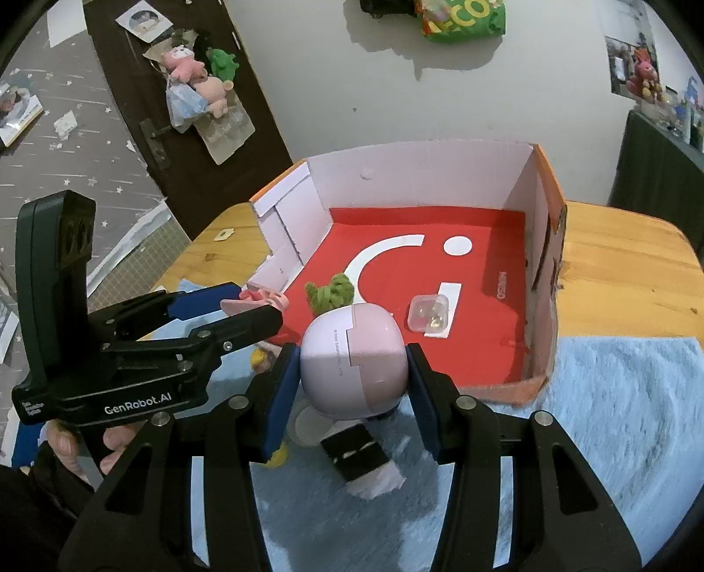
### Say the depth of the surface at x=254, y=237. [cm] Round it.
47

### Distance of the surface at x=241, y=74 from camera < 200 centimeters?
Yes.

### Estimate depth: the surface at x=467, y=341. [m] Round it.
0.20

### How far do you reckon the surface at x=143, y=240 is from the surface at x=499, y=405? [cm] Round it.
123

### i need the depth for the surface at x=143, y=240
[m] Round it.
0.88

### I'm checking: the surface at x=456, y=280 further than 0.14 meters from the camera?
Yes.

